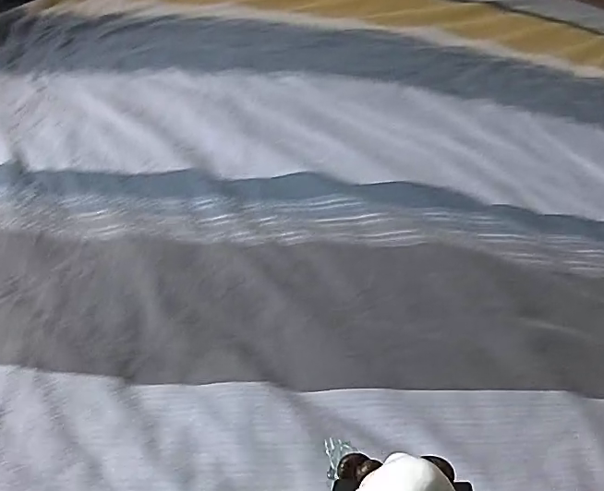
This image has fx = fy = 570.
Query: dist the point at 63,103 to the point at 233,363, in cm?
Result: 51.4 cm
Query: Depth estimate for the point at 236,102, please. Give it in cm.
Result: 70.7 cm
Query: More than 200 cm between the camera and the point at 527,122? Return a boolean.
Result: false
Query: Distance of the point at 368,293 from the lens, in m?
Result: 0.414 m
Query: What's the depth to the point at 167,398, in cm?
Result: 32.4 cm
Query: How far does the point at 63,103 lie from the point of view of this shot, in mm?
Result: 694 mm
